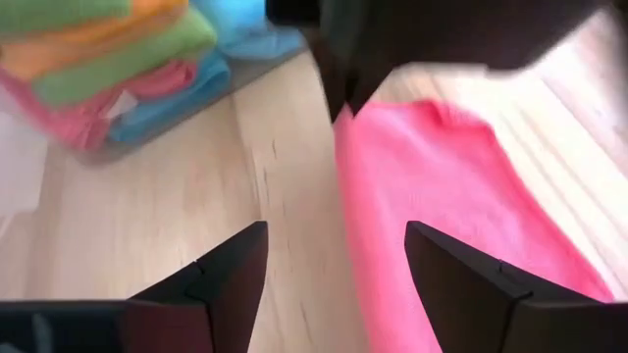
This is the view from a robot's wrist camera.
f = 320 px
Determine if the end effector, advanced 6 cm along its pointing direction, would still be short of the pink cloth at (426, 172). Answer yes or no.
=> yes
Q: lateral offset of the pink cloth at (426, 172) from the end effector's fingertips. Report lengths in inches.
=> right: 2.5 in
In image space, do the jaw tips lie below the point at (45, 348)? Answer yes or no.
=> no
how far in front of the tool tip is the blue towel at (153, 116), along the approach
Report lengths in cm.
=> approx. 12.4 cm
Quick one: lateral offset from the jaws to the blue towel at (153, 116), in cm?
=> left: 11.9 cm
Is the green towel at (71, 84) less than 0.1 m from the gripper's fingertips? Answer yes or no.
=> no
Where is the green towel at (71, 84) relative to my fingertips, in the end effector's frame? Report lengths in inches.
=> left: 5.4 in; up: 1.7 in; forward: 3.1 in
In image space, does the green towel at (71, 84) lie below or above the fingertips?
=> above
